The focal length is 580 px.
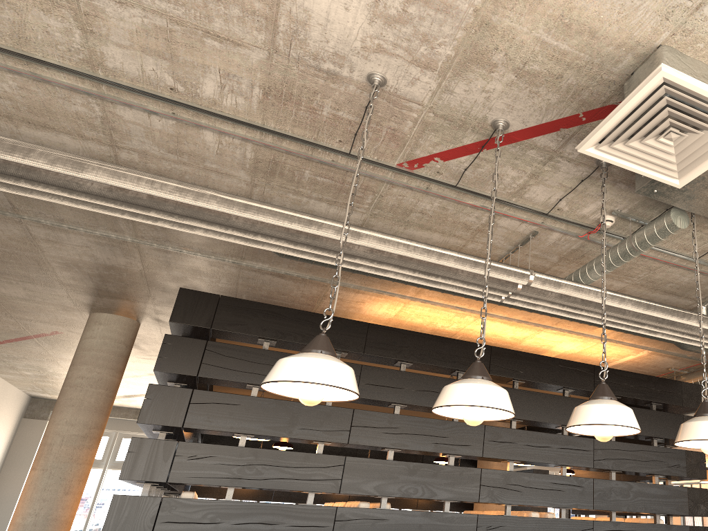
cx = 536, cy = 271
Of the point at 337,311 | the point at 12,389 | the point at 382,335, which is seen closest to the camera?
the point at 382,335

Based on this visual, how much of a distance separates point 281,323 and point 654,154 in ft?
11.9

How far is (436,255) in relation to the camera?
3.79 meters

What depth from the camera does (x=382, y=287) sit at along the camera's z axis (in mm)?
5383

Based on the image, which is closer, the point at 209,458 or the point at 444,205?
the point at 444,205

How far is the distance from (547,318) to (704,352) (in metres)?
2.89

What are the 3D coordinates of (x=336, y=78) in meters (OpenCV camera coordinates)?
(-0.99, -0.95, 2.83)

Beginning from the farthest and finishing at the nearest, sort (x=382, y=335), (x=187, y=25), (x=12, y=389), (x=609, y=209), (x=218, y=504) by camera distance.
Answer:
(x=12, y=389)
(x=382, y=335)
(x=218, y=504)
(x=609, y=209)
(x=187, y=25)

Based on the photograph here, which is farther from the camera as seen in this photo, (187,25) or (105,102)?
(105,102)

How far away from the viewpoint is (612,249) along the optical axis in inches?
159

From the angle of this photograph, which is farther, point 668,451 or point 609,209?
point 668,451

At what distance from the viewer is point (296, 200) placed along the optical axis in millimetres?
3950

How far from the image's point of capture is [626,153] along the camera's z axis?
8.67 ft

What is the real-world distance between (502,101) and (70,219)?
12.1ft

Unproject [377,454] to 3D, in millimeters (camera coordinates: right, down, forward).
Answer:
(-2846, 3302, 10362)

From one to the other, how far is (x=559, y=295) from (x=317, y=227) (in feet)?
5.91

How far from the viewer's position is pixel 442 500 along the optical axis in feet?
16.5

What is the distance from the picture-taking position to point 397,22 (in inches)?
98.2

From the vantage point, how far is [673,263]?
458 cm

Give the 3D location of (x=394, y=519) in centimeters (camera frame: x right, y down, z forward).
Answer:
(-117, 205, 476)

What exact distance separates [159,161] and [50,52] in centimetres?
90

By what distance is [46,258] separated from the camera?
5.10 metres

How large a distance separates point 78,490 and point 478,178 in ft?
18.8
